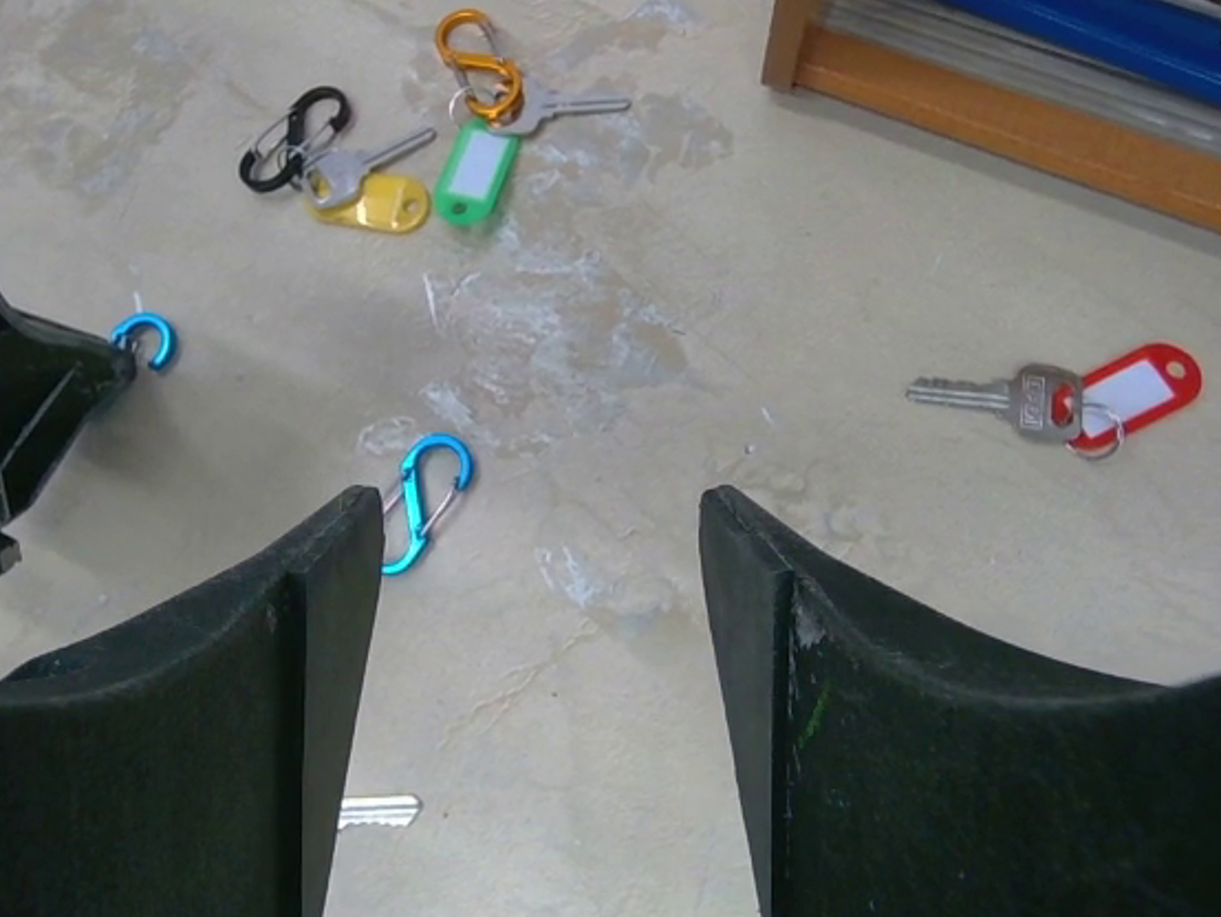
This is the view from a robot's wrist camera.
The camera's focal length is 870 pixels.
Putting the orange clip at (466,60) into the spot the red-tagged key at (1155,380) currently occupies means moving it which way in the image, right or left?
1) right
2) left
1
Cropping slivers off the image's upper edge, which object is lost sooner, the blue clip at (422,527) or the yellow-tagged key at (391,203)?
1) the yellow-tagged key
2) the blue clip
1
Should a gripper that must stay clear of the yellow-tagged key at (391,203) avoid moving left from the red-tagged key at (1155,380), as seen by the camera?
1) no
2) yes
2
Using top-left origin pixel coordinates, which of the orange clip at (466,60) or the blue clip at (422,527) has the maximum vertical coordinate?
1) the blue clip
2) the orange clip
1
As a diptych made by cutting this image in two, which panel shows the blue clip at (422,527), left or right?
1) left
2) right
1
